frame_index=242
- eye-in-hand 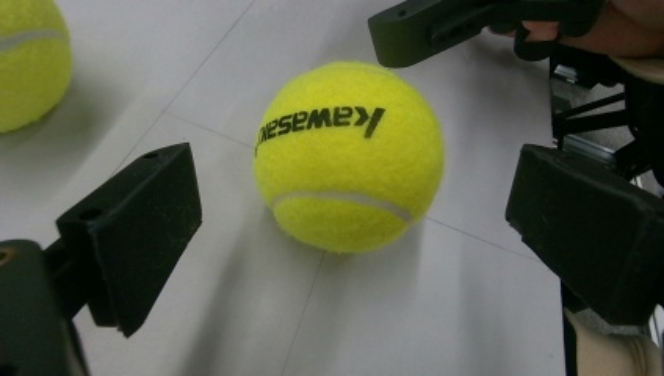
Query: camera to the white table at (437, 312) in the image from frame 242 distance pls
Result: 0.139 metres
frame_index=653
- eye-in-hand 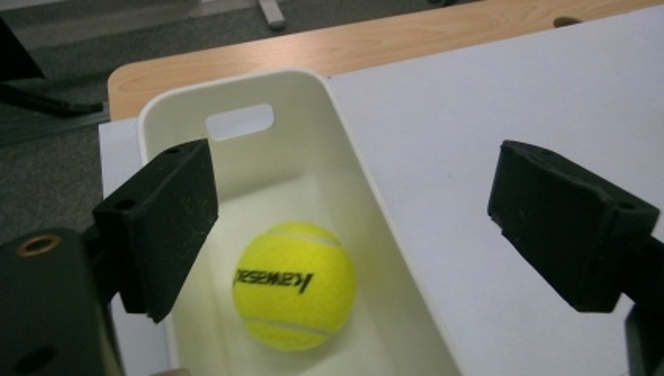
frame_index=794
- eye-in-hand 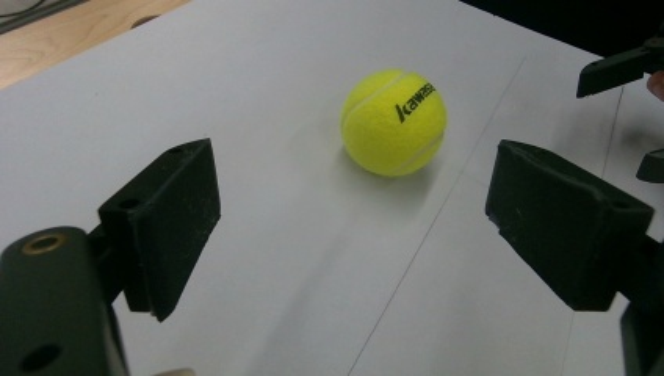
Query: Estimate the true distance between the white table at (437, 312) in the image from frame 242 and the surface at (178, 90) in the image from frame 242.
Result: 0.156 metres
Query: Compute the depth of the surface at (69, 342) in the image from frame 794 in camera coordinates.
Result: 0.046 metres
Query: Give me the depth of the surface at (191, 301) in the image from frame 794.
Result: 0.173 metres
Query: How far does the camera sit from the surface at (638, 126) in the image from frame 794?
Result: 0.302 metres
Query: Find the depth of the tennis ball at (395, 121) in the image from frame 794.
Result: 0.185 metres
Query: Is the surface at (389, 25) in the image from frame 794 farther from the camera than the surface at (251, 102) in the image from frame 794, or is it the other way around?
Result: The surface at (389, 25) in the image from frame 794
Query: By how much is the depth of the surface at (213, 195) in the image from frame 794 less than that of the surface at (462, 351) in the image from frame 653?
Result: 0.108 metres
